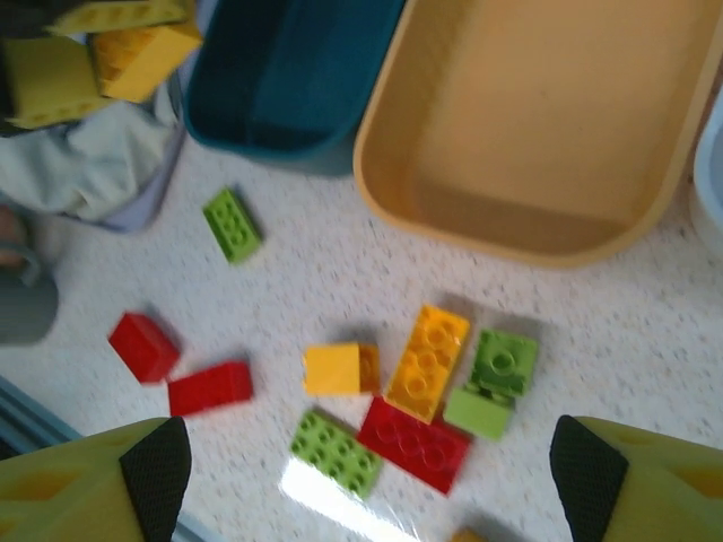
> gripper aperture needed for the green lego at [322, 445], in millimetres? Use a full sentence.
To grasp the green lego at [322, 445], the gripper must open about 30 mm.
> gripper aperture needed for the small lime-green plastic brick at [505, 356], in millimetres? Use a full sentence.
To grasp the small lime-green plastic brick at [505, 356], the gripper must open about 31 mm.
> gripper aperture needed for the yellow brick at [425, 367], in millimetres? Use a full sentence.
To grasp the yellow brick at [425, 367], the gripper must open about 32 mm.
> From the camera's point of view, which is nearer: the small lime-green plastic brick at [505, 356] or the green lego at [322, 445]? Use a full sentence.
In the comparison between the small lime-green plastic brick at [505, 356] and the green lego at [322, 445], the closer to the camera is the small lime-green plastic brick.
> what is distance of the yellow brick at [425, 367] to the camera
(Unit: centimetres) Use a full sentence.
Looking through the camera, the yellow brick at [425, 367] is about 26.7 cm away.
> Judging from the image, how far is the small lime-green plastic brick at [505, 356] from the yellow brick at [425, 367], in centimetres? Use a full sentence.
From the small lime-green plastic brick at [505, 356] to the yellow brick at [425, 367] it is 4.8 cm.
